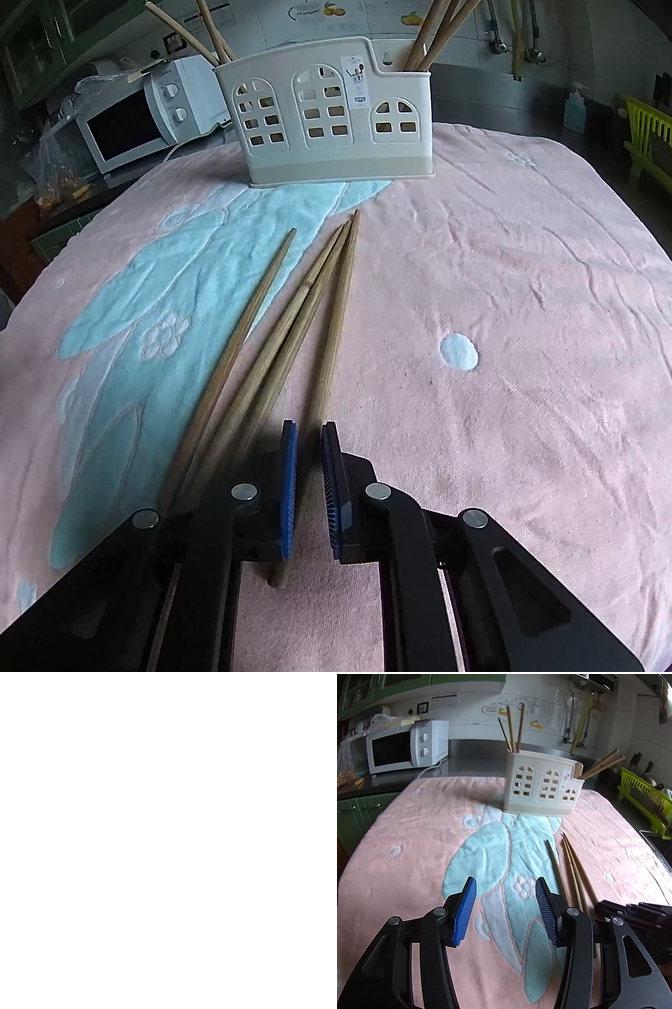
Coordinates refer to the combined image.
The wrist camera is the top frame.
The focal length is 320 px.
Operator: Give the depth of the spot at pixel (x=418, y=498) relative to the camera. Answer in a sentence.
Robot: From the viewpoint of this photo, the spot at pixel (x=418, y=498) is 10.8 cm away.
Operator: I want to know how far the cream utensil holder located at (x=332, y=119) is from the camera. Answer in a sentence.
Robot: The estimated depth of the cream utensil holder located at (x=332, y=119) from the camera is 24.1 cm.
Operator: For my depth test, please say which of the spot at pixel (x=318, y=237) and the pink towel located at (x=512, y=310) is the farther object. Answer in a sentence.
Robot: For the spot at pixel (x=318, y=237) versus the pink towel located at (x=512, y=310), the deeper object is the spot at pixel (x=318, y=237).
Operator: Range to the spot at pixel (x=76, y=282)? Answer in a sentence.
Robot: Looking through the camera, the spot at pixel (x=76, y=282) is about 25.8 cm away.
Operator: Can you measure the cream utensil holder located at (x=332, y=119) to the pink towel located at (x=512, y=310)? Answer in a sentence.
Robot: The actual distance between the cream utensil holder located at (x=332, y=119) and the pink towel located at (x=512, y=310) is close to 22.1 cm.
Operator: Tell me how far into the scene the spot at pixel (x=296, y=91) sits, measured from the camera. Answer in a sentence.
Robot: The spot at pixel (x=296, y=91) sits 22.0 cm from the camera.
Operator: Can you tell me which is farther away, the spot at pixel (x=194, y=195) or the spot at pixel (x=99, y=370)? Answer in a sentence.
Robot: As for the spot at pixel (x=194, y=195) and the spot at pixel (x=99, y=370), the farther away is the spot at pixel (x=194, y=195).
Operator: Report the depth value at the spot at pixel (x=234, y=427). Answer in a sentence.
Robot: The spot at pixel (x=234, y=427) appears at a camera distance of 13.8 cm.
